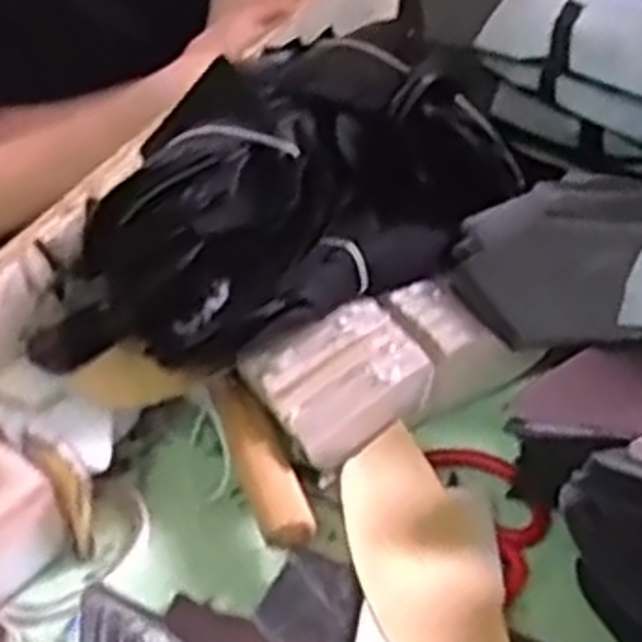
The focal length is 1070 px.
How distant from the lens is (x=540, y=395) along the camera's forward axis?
21.10 inches

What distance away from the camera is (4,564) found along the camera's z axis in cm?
52.9

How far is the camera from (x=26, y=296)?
64.0 cm

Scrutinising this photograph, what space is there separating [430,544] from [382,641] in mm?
65

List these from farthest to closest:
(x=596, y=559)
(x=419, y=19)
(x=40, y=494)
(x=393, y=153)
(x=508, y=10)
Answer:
1. (x=419, y=19)
2. (x=508, y=10)
3. (x=393, y=153)
4. (x=40, y=494)
5. (x=596, y=559)

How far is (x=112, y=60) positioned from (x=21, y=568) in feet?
1.547

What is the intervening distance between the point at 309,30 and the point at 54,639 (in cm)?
51.2

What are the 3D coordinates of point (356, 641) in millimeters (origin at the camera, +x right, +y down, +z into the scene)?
(16, 143, 485)

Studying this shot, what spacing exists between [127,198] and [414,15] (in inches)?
12.77

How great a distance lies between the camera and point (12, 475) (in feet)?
1.766

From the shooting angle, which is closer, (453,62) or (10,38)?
(453,62)

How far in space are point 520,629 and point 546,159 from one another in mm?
378

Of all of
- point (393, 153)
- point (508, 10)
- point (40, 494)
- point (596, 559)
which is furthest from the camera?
point (508, 10)

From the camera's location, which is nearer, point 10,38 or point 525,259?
point 525,259

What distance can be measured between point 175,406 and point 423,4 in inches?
14.16

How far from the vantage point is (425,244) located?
0.618 metres

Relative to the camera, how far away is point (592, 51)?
2.162 ft

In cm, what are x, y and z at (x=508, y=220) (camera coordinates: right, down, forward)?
(10.7, -5.7, 60.5)

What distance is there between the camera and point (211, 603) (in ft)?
1.760

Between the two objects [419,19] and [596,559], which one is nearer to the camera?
[596,559]

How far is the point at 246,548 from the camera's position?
56.0cm

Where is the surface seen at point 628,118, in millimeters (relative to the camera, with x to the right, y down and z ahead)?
(196, -129, 672)

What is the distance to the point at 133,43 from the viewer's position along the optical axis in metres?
0.865
